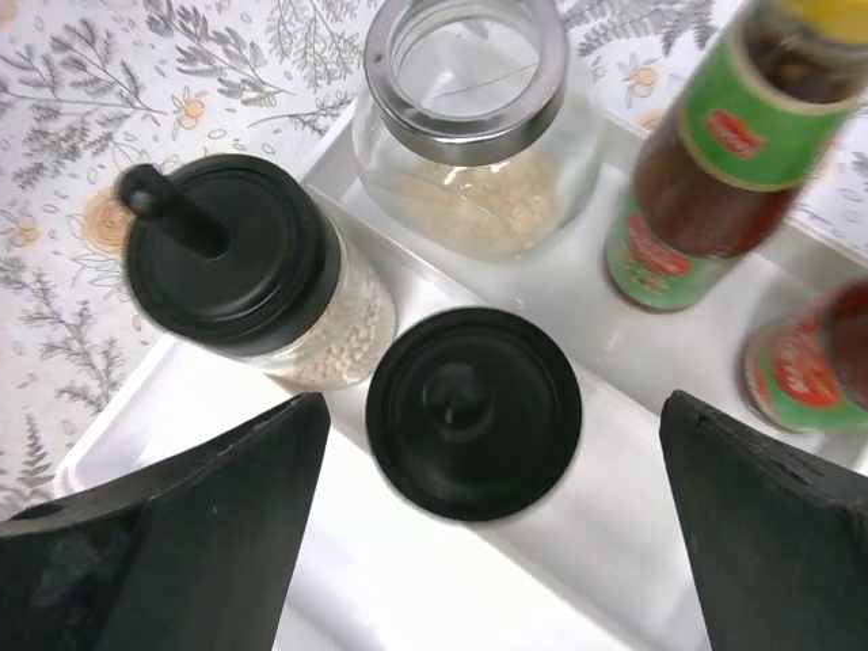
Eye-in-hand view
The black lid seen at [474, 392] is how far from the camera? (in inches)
about 6.3 in

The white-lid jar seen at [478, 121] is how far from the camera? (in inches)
about 7.4 in

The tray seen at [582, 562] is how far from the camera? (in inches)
about 10.1 in

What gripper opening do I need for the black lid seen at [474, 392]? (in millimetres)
about 60 mm

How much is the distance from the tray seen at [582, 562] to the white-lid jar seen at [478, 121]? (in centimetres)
about 18.8 cm

